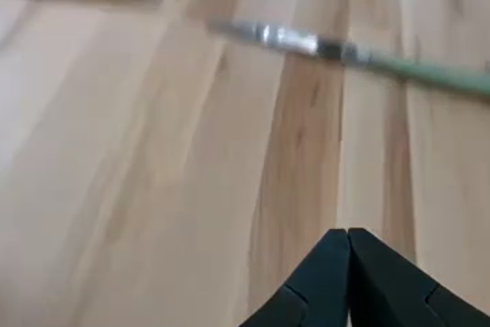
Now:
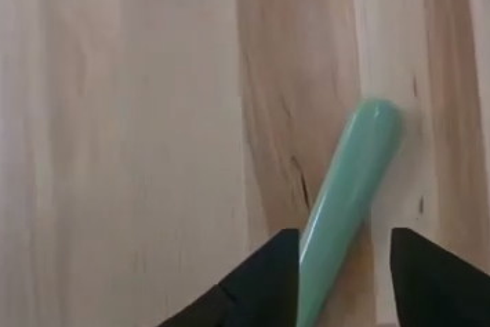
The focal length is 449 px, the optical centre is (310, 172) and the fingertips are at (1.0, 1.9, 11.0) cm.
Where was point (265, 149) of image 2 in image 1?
[260, 260]
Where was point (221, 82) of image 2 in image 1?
[241, 213]
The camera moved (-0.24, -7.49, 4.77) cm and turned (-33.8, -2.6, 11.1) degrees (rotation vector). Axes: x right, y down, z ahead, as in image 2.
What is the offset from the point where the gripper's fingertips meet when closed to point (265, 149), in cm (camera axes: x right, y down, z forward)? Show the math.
In image 1: (260, 260)
Lens distortion: small
With the camera's turn undone = (260, 260) rotated by (33.8, 2.6, -11.1) degrees = (270, -7)
Parallax in y = -7 - 149 = -156 px
Pixels from centre = -7 - 172 = -179 px
Depth = (focal length * move down - pixels from centre * move ahead) / parallax = (449 * (-7.49) - (-179) * 4.77) / (-156) = (-3363.01 - (-853.83)) / (-156) = -2509.18 / (-156) = 16.1 cm
Right of the camera = (x - centre x) * depth / focal length = (265 - 310) * 16.1 / 449 = -1.6 cm
Down from the camera = (y - centre y) * depth / focal length = (149 - 172) * 16.1 / 449 = -0.8 cm
From the fingertips = (right, down, depth) - fingertips = (-1.6, -0.8, 16.1) - (1.0, 1.9, 11.0) = (-2.6, -2.7, 5.1) cm
Between the fingers? no
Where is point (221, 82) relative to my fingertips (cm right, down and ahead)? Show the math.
In image 1: (241, 213)
Lens distortion: small
With the camera's turn undone = (241, 213) rotated by (33.8, 2.6, -11.1) degrees = (237, -57)
Parallax in y = -57 - 82 = -139 px
Pixels from centre = -57 - 172 = -229 px
Depth = (focal length * move down - pixels from centre * move ahead) / parallax = (449 * (-7.49) - (-229) * 4.77) / (-139) = (-3363.01 - (-1092.33)) / (-139) = -2270.68 / (-139) = 16.3 cm
Right of the camera = (x - centre x) * depth / focal length = (221 - 310) * 16.3 / 449 = -3.2 cm
Down from the camera = (y - centre y) * depth / focal length = (82 - 172) * 16.3 / 449 = -3.3 cm
From the fingertips = (right, down, depth) - fingertips = (-3.2, -3.3, 16.3) - (1.0, 1.9, 11.0) = (-4.2, -5.2, 5.3) cm
Between the fingers? no
